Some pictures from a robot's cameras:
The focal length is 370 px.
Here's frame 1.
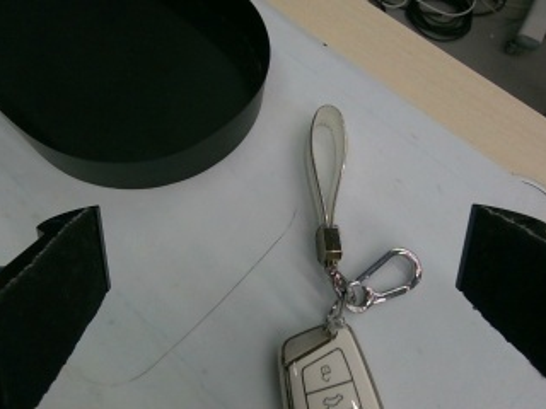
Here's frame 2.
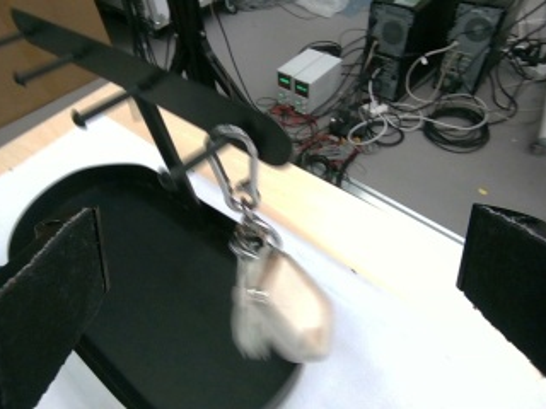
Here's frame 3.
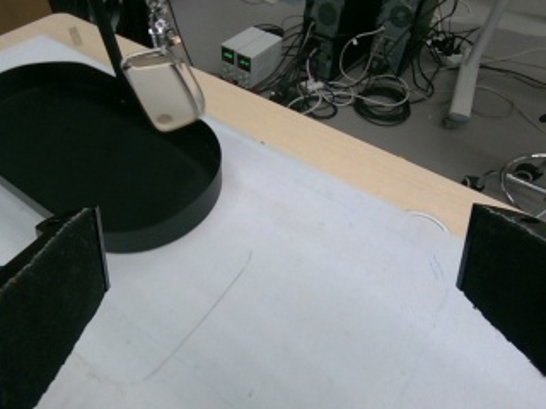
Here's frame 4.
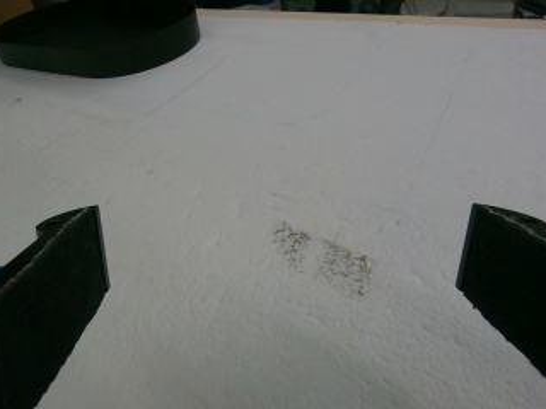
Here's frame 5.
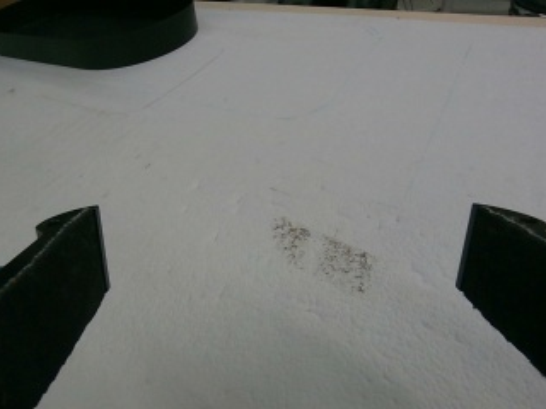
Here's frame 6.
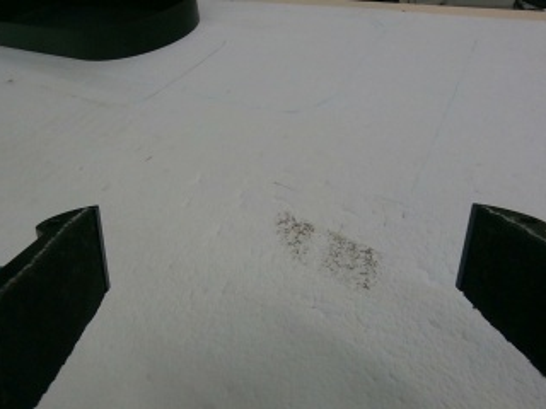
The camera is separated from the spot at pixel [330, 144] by 222 mm.
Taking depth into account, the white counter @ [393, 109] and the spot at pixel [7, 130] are 280 mm apart.
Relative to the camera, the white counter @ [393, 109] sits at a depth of 242 mm.
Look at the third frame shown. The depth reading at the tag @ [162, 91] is 269 mm.
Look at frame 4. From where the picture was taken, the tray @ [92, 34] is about 467 mm away.
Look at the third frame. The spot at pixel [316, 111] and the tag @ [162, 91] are 1249 mm apart.
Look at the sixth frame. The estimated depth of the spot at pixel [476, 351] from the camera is 132 mm.
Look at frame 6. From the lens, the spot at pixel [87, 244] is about 82 mm away.
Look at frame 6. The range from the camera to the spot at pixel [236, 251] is 170 mm.
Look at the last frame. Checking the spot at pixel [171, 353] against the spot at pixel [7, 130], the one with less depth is the spot at pixel [171, 353].
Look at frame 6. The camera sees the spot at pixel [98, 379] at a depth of 131 mm.
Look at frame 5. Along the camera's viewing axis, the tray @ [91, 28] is 448 mm out.
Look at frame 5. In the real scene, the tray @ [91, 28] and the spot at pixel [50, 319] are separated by 490 mm, point to point.
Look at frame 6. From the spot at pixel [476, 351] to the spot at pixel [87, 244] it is 129 mm.
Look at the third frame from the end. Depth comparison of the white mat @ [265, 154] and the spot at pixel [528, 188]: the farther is the white mat @ [265, 154].
